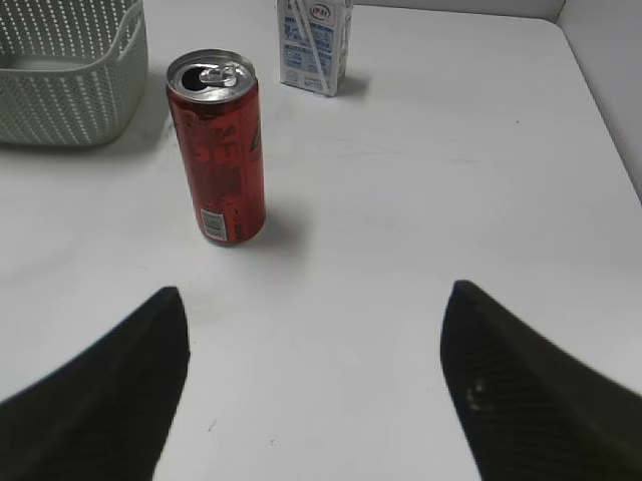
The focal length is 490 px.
Prompt: Am I, at my fingertips, closer than 0.5 metres to the cola at (222, 150)? Return a boolean.
Response: True

